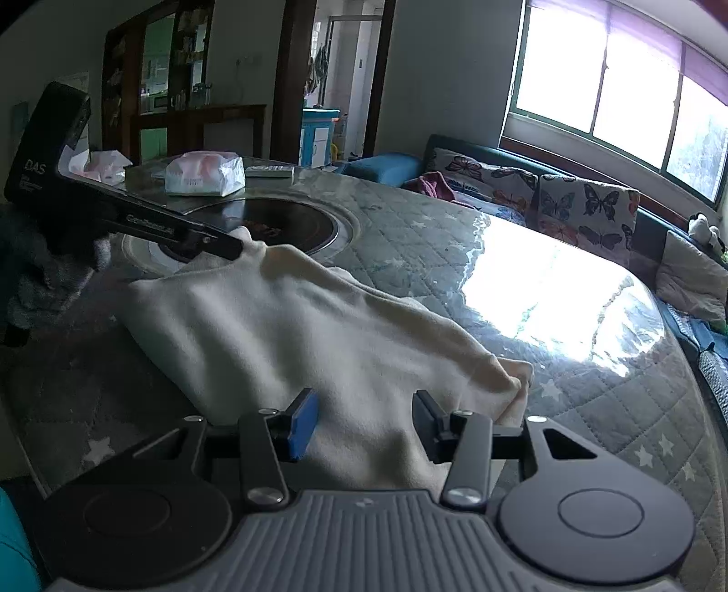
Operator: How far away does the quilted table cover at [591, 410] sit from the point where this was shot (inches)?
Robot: I'd say 8.7 in.
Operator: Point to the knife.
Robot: This photo doesn't show any knife.
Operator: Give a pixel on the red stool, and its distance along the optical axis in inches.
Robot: I don't see a red stool.
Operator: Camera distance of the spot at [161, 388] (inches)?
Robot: The camera is 7.4 in from the spot at [161, 388].
